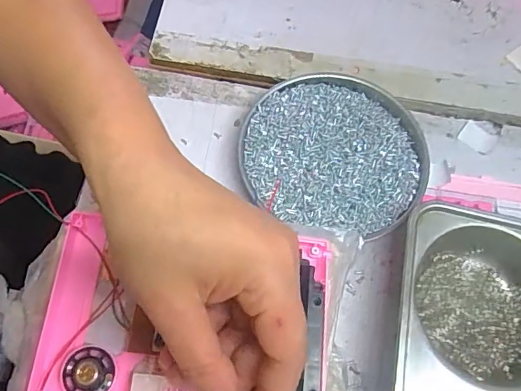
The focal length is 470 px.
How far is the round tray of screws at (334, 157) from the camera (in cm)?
35.1
